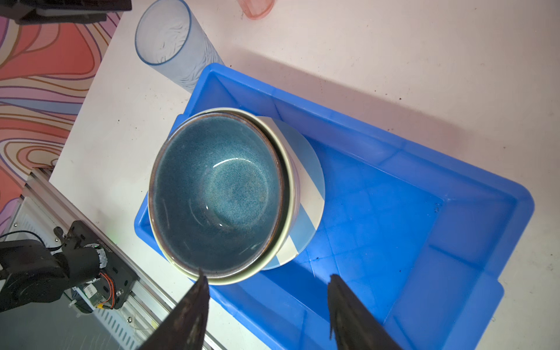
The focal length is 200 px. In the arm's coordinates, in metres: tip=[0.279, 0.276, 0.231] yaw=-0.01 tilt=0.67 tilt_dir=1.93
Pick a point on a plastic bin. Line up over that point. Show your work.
Plastic bin: at (424, 221)
Going straight down, the gripper lands at: (302, 234)
Error right in the picture ≈ 0.157 m
Error up in the picture ≈ 0.015 m
Picture right, in the arm's axes = (cos(yaw), sin(yaw)) = (cos(-0.01), sin(-0.01)) = (1.000, -0.010)
Picture up, in the arm's axes = (-sin(yaw), cos(yaw)) = (0.010, 1.000)
Move = error right × picture right + error up × picture up = 0.157 × (1.000, -0.010) + 0.015 × (0.010, 1.000) = (0.157, 0.013) m
Target = tip + move = (0.279, 0.276) + (0.157, 0.013) = (0.436, 0.289) m
Distance to move = √(0.157² + 0.013²) = 0.158 m
Lined up before the move (within 0.02 m)? 0.158 ≥ 0.02, so no
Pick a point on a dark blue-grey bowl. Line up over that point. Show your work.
Dark blue-grey bowl: at (216, 197)
Going straight down, the gripper lands at: (302, 234)
Error right in the picture ≈ -0.097 m
Error up in the picture ≈ 0.044 m
Picture right, in the arm's axes = (cos(yaw), sin(yaw)) = (cos(-0.01), sin(-0.01)) = (1.000, -0.010)
Picture up, in the arm's axes = (-sin(yaw), cos(yaw)) = (0.010, 1.000)
Move = error right × picture right + error up × picture up = -0.097 × (1.000, -0.010) + 0.044 × (0.010, 1.000) = (-0.097, 0.045) m
Target = tip + move = (0.279, 0.276) + (-0.097, 0.045) = (0.182, 0.321) m
Distance to move = √((-0.097)² + 0.045²) = 0.107 m
Lined up before the move (within 0.02 m)? 0.107 ≥ 0.02, so no
